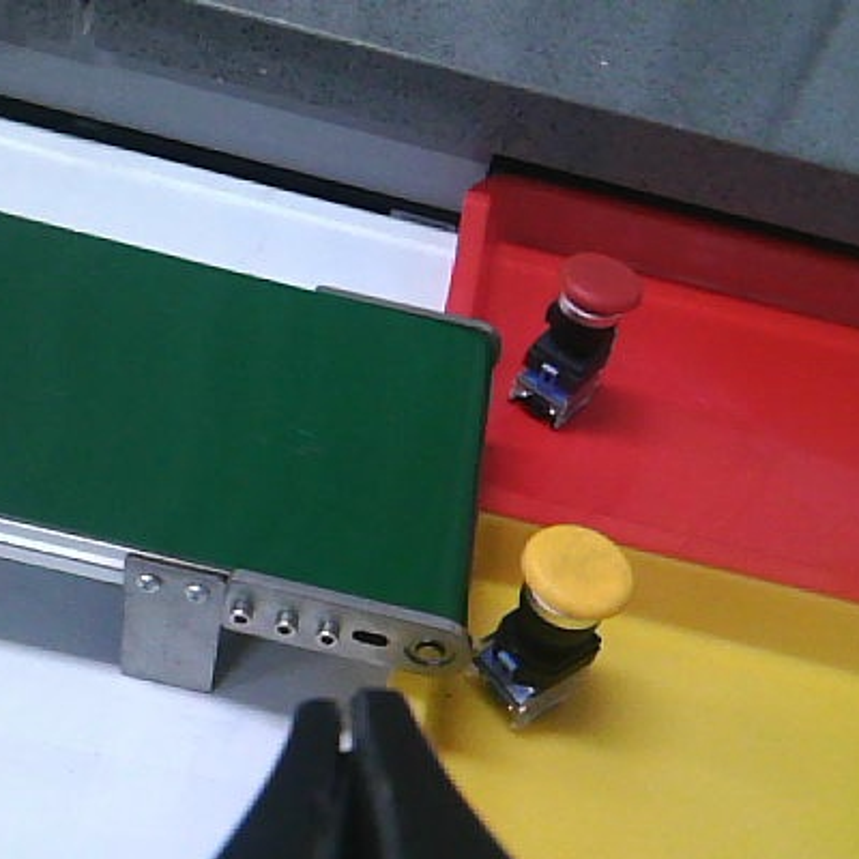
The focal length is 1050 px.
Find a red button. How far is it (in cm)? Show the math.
Position in the image: (578, 331)
Opposite edges: (537, 417), (613, 260)
Size in pixels = √((613 − 537)² + (417 − 260)²) = 174 px
True size ≈ 8.0 cm
Distance = focal length × true size / size in pixels = 1050 × 8.0 / 174 = 48.3 cm
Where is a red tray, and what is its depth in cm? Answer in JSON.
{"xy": [804, 441], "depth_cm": 52.8}
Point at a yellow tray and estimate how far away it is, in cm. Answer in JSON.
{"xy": [782, 840], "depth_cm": 38.0}
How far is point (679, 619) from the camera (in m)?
0.434
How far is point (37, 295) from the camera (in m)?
0.402
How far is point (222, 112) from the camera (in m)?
0.582
